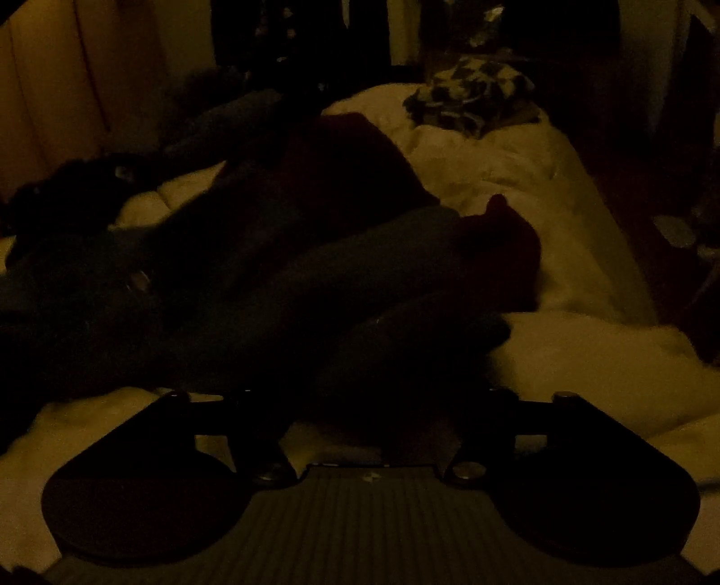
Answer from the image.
> The point at (x=203, y=35) — depth?
69.4in
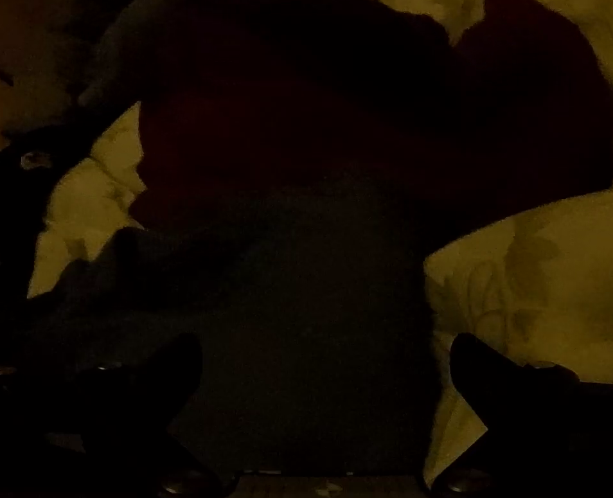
> The point at (x=2, y=44) — depth?
73.0in
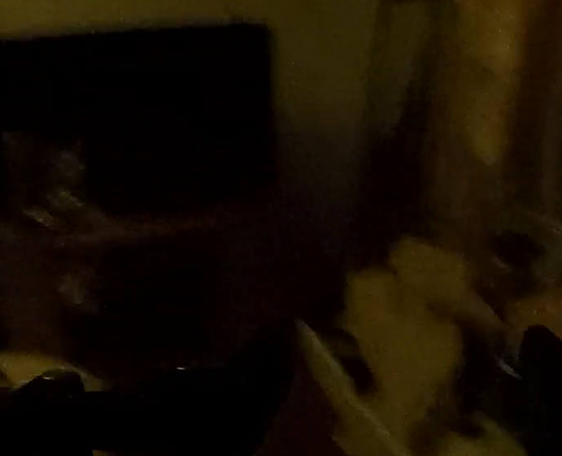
> The point at (x=280, y=6) — depth?
90.1in
